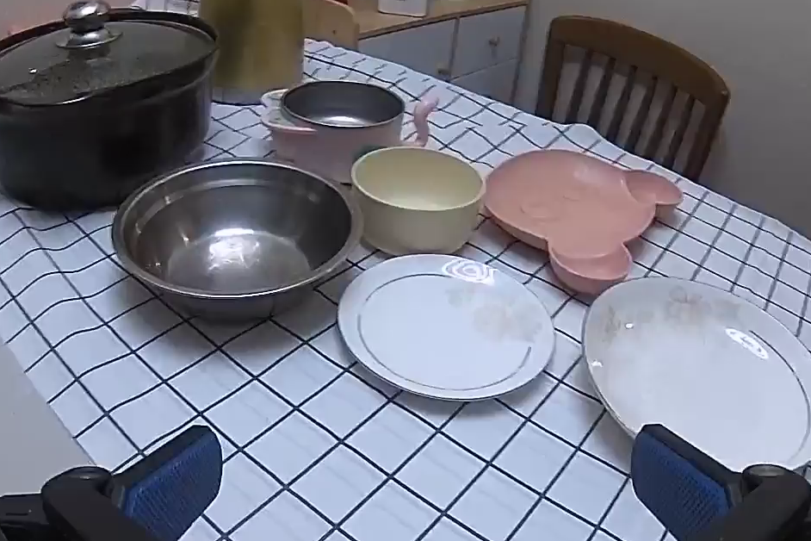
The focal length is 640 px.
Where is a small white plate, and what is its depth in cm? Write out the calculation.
Location: (446, 326)
Endpoints: (338, 312), (553, 342)
Size in the image = sqrt((553 - 338)^2 + (342 - 312)^2) = 217 px
Actual size: about 15.4 cm
Distance from the camera = focal length * actual size / size in the image = 640 * 15.4 / 217 = 45.4 cm
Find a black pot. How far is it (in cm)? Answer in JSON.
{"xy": [88, 105], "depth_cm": 45.0}
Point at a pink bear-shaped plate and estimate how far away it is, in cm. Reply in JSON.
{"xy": [575, 206], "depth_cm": 63.4}
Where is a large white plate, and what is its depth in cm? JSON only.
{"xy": [690, 357], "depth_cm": 46.5}
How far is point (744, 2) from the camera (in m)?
1.082
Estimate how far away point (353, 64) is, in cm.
89.9
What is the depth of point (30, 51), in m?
0.515
